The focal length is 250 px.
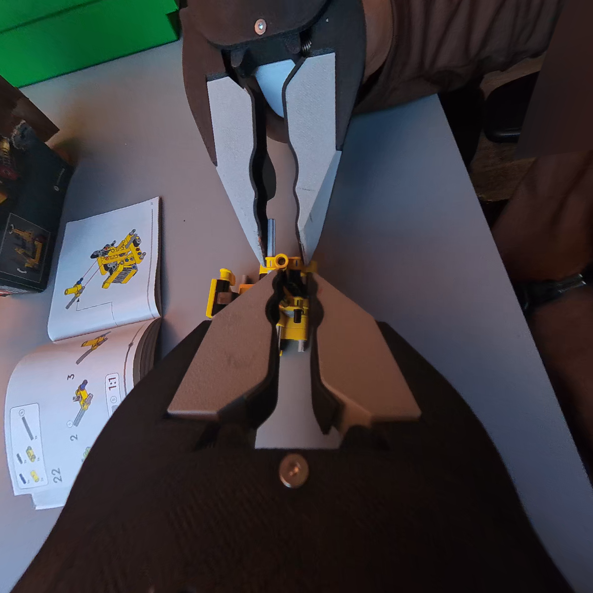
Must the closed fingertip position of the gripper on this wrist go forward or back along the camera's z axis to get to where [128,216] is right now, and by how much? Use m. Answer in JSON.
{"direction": "forward", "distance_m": 0.086}

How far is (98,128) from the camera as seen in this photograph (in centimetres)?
28.4

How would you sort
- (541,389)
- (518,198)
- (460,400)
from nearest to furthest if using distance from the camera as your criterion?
(460,400)
(541,389)
(518,198)

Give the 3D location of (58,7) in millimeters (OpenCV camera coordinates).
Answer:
(-253, -307, 264)

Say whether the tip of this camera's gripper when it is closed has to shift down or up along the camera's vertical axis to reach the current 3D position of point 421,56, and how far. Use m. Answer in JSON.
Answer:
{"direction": "up", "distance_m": 0.173}

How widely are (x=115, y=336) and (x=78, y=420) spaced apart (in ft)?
0.19

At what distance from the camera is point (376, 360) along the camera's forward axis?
0.258ft

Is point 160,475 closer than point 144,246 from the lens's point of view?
Yes

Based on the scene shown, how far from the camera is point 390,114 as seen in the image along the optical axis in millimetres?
223

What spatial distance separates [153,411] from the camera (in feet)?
0.21

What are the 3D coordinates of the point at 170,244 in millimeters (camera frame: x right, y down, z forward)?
(-113, -47, 223)

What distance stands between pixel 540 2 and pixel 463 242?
0.20 m

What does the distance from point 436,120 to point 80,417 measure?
0.35 m

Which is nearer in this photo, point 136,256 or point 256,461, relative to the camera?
point 256,461

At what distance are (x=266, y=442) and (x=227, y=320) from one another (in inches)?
4.43

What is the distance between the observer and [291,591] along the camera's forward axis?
1.45 inches

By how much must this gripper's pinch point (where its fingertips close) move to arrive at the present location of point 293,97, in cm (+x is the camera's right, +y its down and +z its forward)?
(-0.1, -8.4, -2.8)

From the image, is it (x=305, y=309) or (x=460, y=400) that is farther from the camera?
(x=305, y=309)

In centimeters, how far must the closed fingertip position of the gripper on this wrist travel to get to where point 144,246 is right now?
15.6

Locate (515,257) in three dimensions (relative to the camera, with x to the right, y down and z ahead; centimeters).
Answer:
(19.5, -3.4, 22.1)

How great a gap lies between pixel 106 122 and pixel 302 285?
0.32m

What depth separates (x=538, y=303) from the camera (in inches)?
7.19

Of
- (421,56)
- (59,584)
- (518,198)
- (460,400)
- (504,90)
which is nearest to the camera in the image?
(59,584)

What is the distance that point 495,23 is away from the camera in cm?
19.5

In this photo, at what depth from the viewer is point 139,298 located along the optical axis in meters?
0.20

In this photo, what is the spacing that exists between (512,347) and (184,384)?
0.19 m

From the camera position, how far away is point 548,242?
198 millimetres
